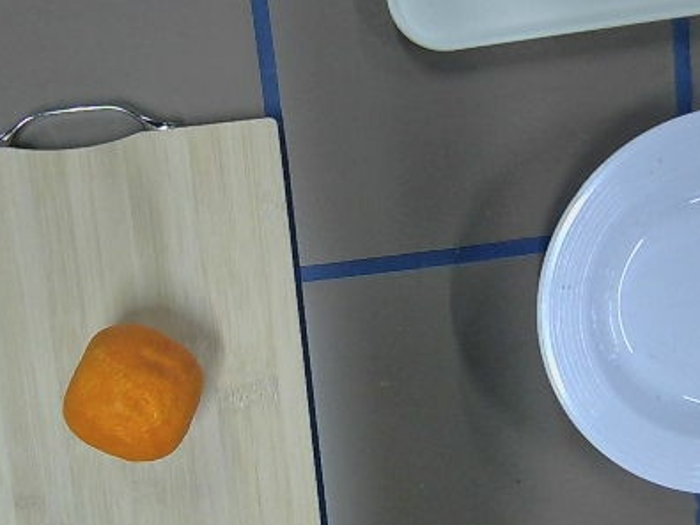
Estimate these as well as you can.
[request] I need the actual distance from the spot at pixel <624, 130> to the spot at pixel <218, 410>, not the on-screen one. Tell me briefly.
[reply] The distance is about 29.6 cm.
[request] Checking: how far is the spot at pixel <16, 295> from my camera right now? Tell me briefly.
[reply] It's 48.5 cm away.
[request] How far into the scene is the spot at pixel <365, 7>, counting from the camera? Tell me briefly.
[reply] The depth is 48.8 cm.
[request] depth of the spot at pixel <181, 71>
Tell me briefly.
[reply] It's roughly 48.4 cm from the lens.
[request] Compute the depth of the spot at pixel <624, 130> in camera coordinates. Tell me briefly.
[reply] Approximately 50.6 cm.
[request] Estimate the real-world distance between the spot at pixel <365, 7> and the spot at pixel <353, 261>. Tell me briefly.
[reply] Somewhere around 14.8 cm.
